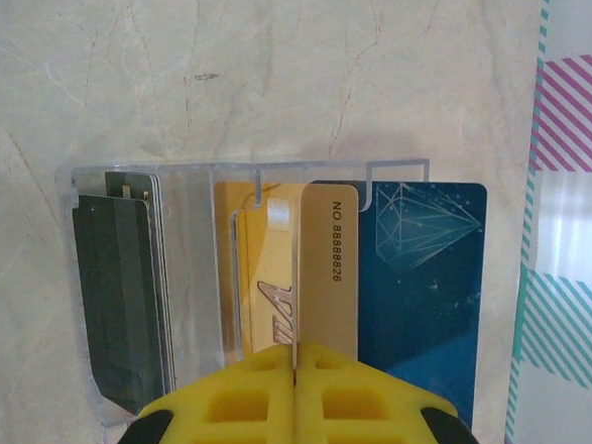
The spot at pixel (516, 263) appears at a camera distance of 328 mm.
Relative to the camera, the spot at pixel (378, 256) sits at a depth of 120 mm.
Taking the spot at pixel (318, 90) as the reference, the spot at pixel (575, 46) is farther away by 90 mm.
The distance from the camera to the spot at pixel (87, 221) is 145 mm.
